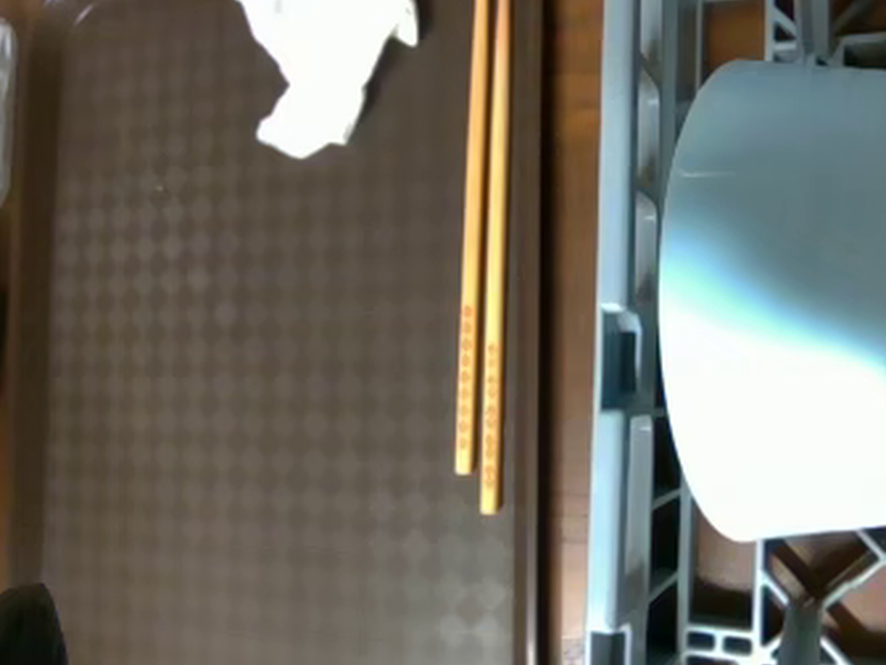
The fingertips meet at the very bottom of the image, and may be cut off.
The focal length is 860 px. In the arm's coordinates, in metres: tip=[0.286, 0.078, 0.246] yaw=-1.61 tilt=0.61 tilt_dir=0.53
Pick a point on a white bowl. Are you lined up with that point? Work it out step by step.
White bowl: at (826, 249)
Going straight down, the gripper lands at: (749, 480)
Offset right in the image ≈ 0.032 m
Offset up in the image ≈ 0.057 m
Image right, in the arm's axes = (cos(yaw), sin(yaw)) = (cos(-1.61), sin(-1.61)) = (-0.039, -0.999)
Image up, in the arm's axes = (-sin(yaw), cos(yaw)) = (0.999, -0.039)
Move = offset right × image right + offset up × image up = 0.032 × (-0.039, -0.999) + 0.057 × (0.999, -0.039) = (0.056, -0.034) m
Target = tip + move = (0.286, 0.078) + (0.056, -0.034) = (0.342, 0.044) m
Length of the move = √(0.056² + (-0.034)²) = 0.066 m
Lined up (within 0.02 m)? 0.066 ≥ 0.02, so no
